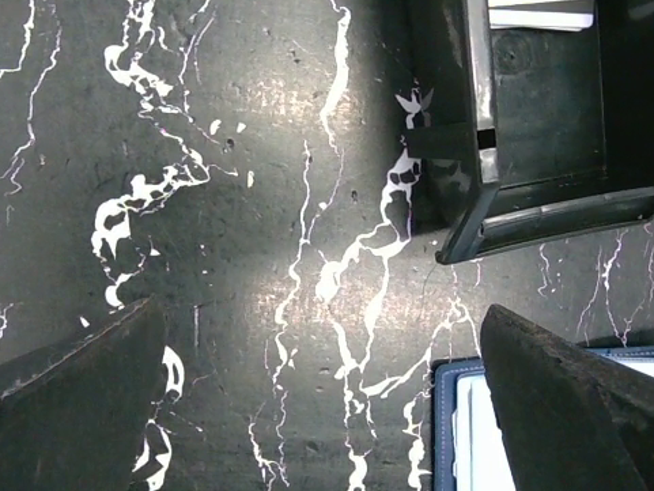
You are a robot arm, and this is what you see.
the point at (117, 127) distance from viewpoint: 238 mm.
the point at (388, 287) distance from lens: 274 mm.
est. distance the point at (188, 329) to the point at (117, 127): 100 mm.
